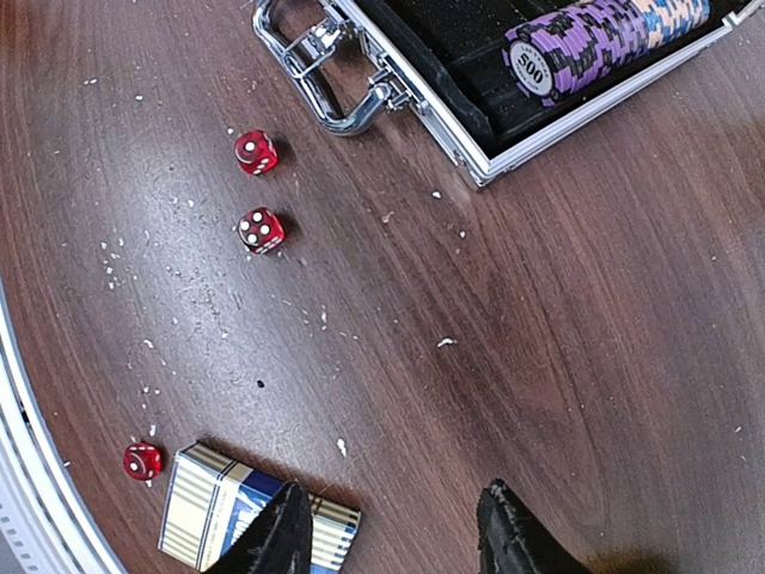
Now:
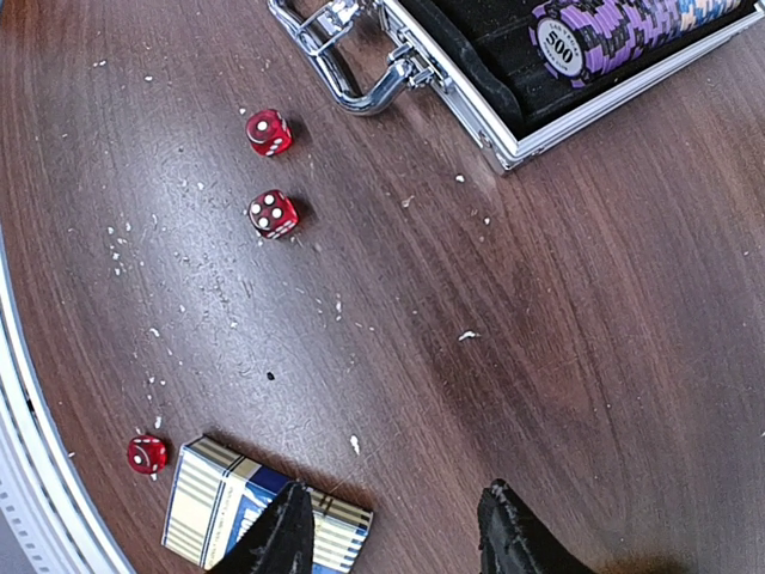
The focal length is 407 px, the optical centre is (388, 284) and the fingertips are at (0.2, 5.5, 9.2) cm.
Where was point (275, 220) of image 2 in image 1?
[263, 236]
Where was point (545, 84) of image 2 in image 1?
[517, 103]
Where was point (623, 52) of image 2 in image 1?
[591, 71]
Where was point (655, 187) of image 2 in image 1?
[624, 198]
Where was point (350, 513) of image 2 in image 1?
[339, 513]
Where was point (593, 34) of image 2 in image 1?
[562, 56]
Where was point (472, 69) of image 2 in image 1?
[447, 93]
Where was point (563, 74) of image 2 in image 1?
[534, 94]
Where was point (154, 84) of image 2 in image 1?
[145, 103]
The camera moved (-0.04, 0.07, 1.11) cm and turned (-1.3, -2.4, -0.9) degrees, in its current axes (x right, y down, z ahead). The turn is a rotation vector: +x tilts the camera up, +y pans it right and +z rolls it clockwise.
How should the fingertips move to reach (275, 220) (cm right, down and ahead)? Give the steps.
Match in image 1: (263, 236)
Lens distortion: small
With the camera's turn undone = (263, 236) rotated by (1.3, 2.4, 0.9) degrees = (282, 225)
Disparity in x = 282 − 275 = 7 px, too small to triangulate
Depth by eye ≈ 15.8 cm
Right of the camera ≈ -4.5 cm
Down from the camera ≈ -2.6 cm
From the fingertips = (right, down, depth) − fingertips = (-4.5, -2.6, 15.8) − (0.2, 5.5, 9.2) = (-4.7, -8.1, 6.6) cm
Would closing now pinch that exact spot? no
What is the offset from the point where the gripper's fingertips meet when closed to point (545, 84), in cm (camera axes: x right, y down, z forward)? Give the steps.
Match in image 1: (517, 103)
Lens distortion: too large to triangulate
Depth by eye ≈ 15.8 cm
Right of the camera ≈ 7.1 cm
Down from the camera ≈ -9.0 cm
From the fingertips = (right, down, depth) − fingertips = (7.1, -9.0, 15.8) − (0.2, 5.5, 9.2) = (6.9, -14.5, 6.6) cm
Would closing now pinch that exact spot? no
